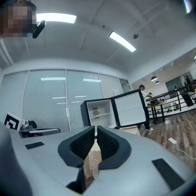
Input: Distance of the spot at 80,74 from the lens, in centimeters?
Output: That's 165.6 cm.
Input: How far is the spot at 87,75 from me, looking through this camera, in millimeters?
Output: Approximately 1771 mm.
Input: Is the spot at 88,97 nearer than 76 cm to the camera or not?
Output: No
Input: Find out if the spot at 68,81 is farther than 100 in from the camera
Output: No
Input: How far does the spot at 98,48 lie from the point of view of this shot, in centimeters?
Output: Close to 214.8 cm.
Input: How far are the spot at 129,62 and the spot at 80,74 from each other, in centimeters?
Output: It's about 293.8 cm.
